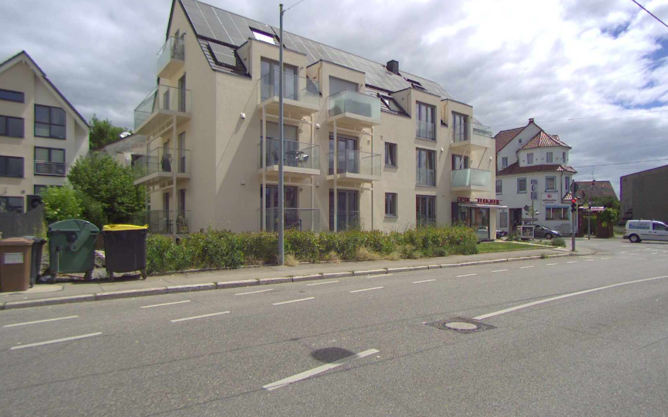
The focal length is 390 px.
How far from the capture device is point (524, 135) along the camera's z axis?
50.1 meters

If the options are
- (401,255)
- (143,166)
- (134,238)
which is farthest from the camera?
(143,166)

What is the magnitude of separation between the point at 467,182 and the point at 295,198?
1204 centimetres

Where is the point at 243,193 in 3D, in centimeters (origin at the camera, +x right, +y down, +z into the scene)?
(-391, -63, 1677)

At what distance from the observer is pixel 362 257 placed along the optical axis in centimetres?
1478

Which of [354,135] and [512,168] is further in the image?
[512,168]

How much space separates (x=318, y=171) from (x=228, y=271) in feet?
31.8

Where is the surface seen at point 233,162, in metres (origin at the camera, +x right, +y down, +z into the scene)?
(-4.24, -1.90, 16.53)

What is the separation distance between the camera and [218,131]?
16.2 metres

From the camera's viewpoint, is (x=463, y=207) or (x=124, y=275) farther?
(x=463, y=207)

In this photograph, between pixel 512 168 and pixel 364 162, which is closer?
pixel 364 162

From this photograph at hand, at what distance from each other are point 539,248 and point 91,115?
45649 mm

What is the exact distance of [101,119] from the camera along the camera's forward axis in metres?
44.0

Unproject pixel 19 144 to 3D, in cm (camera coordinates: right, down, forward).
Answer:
(-2240, -439, 2742)

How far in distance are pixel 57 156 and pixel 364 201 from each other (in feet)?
80.3

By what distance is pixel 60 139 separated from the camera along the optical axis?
96.5 ft

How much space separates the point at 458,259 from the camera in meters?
15.6

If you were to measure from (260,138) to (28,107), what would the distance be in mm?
22523

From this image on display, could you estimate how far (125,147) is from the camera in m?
32.1

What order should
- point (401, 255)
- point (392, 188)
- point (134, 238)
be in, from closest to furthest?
1. point (134, 238)
2. point (401, 255)
3. point (392, 188)

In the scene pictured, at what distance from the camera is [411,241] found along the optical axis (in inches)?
664

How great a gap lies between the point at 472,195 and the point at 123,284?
23.9 meters

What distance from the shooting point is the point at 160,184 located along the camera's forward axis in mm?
22230
